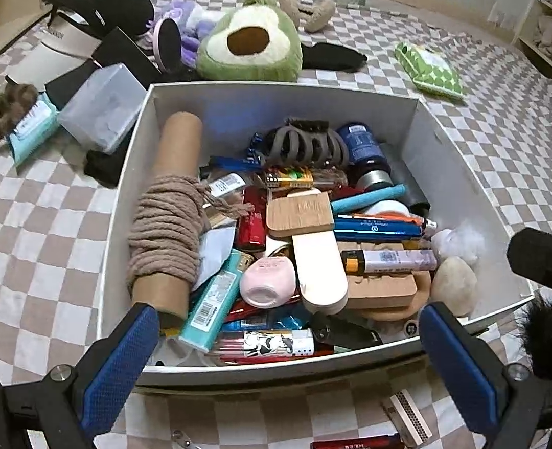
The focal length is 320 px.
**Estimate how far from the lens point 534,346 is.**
~26.7 cm

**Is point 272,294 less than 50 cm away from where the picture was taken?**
yes

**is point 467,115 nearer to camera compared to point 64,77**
no

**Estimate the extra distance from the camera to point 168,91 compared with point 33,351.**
~7.5 cm

